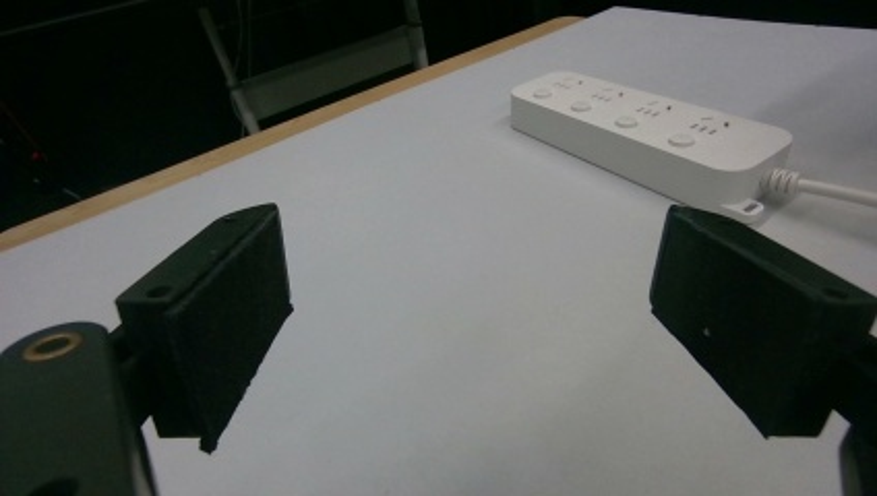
The longest side of the white power strip at (x=698, y=153) is approximately nineteen centimetres.
